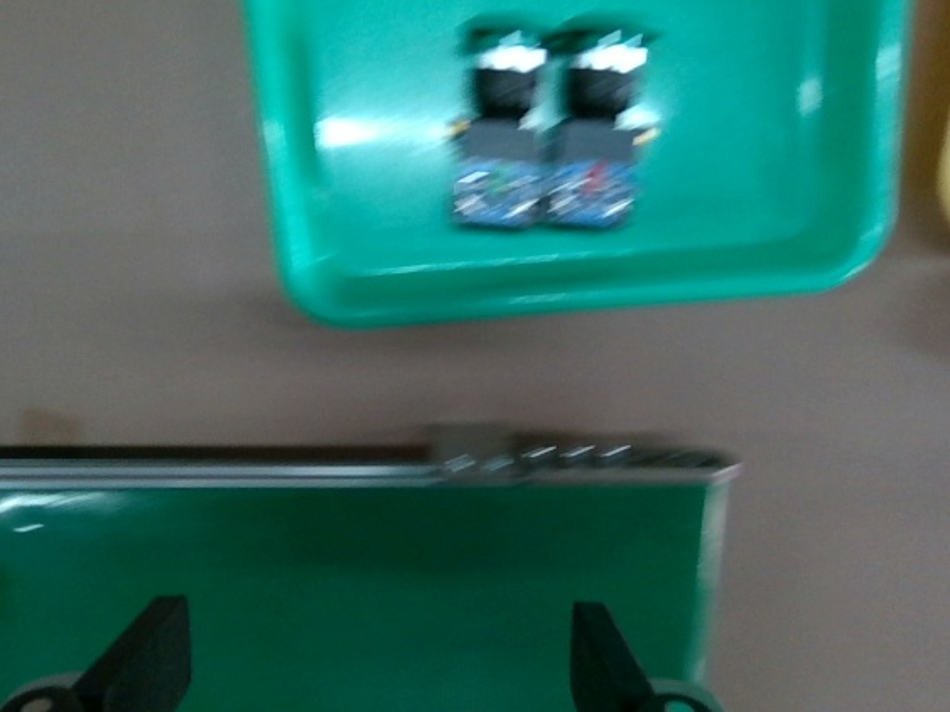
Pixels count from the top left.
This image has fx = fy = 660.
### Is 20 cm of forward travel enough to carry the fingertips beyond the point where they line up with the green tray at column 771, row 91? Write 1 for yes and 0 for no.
1

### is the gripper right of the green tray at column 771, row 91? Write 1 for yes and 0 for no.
0

